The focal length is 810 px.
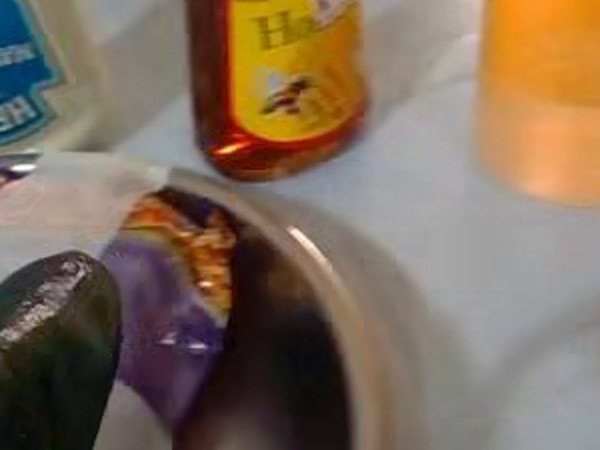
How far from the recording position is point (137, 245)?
167 mm

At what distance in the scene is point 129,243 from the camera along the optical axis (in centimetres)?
16.7

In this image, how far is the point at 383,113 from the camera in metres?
0.255

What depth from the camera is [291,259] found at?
0.588 ft

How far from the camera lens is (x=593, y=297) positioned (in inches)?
7.52

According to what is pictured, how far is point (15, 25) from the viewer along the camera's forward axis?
0.678 feet

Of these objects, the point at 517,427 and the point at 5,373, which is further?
the point at 517,427

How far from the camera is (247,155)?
8.70 inches

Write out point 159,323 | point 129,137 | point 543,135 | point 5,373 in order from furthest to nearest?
point 129,137, point 543,135, point 159,323, point 5,373

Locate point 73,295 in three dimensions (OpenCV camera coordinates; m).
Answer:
(-0.025, 0.008, 0.088)

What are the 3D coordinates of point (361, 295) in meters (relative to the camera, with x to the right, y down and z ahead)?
(0.015, 0.017, 0.195)

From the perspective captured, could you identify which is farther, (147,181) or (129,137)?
(129,137)

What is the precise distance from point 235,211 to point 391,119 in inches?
3.24

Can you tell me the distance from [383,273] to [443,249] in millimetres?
19

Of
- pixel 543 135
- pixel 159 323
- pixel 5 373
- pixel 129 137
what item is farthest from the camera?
pixel 129 137

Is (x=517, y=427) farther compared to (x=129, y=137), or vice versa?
(x=129, y=137)

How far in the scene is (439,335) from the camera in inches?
7.20

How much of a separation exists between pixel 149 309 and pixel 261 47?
0.248 feet

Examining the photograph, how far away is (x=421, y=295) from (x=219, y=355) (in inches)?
2.25

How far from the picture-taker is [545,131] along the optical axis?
19.9 cm

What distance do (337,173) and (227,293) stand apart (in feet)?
0.243

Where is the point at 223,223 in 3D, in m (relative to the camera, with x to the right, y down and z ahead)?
(-0.017, 0.000, 0.184)
